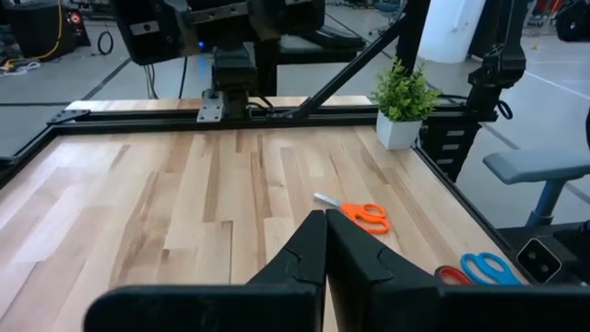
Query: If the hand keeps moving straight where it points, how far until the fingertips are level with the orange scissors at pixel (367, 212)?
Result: Ignoring sideways offset, the orange scissors at pixel (367, 212) are ahead of the fingertips along the gripper's axis by 30.7 centimeters.
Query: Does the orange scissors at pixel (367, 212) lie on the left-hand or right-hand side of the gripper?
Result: The lateral correction needed for the orange scissors at pixel (367, 212) is to the right.
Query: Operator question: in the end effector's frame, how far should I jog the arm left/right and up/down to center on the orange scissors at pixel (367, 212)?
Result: Aligning the claw with the orange scissors at pixel (367, 212) in gripper coordinates takes 9.4 centimeters right and 16.1 centimeters down.
